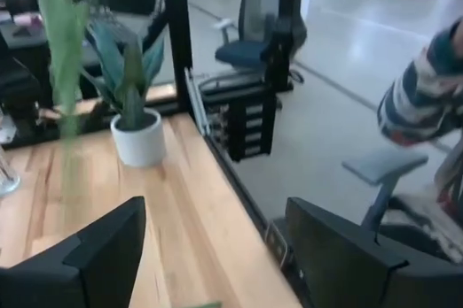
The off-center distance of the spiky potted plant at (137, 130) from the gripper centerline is 109 millimetres to the left.
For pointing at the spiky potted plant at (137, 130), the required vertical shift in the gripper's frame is down.
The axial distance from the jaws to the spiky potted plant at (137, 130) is 414 millimetres.
